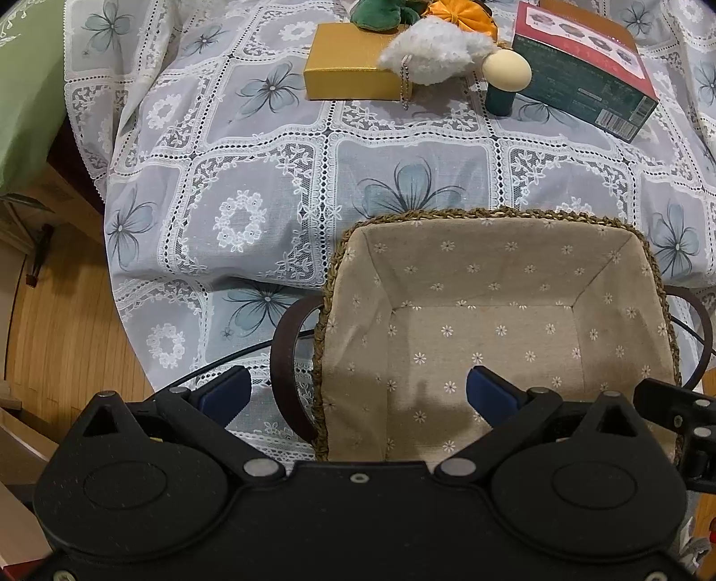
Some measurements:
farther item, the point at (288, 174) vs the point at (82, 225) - The point at (82, 225)
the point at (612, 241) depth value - 19.6 centimeters
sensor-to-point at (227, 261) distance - 22.6 centimeters
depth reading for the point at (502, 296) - 26.2 centimeters
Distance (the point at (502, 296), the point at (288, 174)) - 19.6 centimeters
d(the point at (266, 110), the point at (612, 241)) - 29.7 centimeters
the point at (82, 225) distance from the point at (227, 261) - 53.8 centimeters
